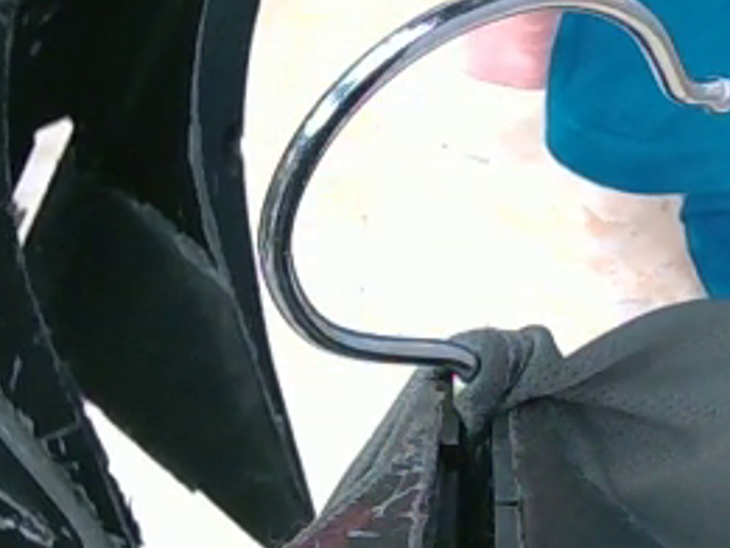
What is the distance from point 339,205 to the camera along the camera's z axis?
59.6 cm

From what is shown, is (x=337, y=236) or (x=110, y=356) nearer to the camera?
(x=110, y=356)

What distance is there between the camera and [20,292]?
159 mm

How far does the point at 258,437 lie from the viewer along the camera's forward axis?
0.692 ft

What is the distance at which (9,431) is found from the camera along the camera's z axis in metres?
0.160

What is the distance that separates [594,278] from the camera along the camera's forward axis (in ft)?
1.790

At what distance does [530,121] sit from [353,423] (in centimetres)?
19.7

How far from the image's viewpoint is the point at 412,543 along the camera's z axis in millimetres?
88

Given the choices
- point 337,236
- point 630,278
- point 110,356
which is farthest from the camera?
point 337,236

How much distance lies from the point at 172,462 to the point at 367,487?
0.411ft

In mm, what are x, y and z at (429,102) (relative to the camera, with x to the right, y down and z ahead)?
(37, -98, 622)

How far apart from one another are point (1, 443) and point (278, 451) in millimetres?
56

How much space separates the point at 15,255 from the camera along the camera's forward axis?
157mm

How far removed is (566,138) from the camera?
1.125ft

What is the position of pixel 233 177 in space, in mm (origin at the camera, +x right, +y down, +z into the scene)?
(-23, -18, 203)

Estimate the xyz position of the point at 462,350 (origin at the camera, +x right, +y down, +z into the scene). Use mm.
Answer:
(13, 10, 140)

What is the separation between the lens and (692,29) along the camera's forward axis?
0.309 meters

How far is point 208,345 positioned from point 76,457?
4.2 centimetres

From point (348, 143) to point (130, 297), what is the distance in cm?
41.5

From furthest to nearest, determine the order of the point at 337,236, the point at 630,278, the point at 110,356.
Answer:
the point at 337,236, the point at 630,278, the point at 110,356

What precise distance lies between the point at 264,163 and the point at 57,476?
0.459 metres
